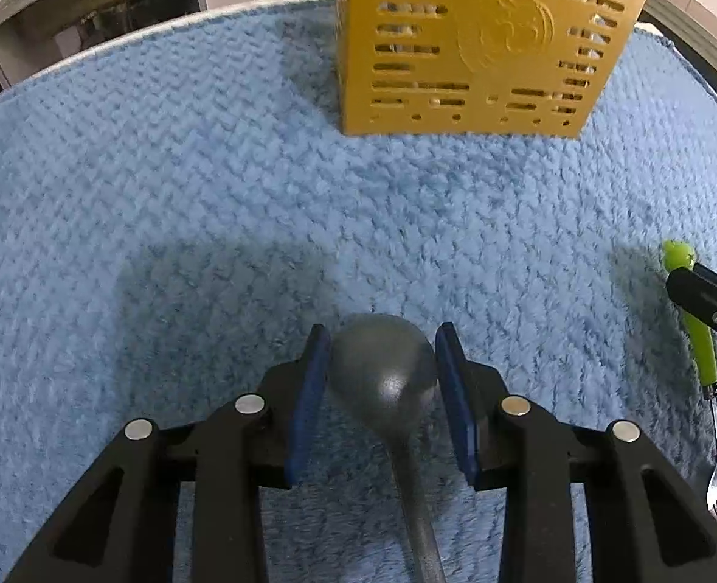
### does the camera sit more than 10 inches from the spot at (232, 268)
No.

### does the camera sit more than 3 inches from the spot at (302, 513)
Yes.

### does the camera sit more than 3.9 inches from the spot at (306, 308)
Yes.

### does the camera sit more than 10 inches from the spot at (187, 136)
No.

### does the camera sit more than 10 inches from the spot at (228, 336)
No.

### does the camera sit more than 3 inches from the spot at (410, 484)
Yes.

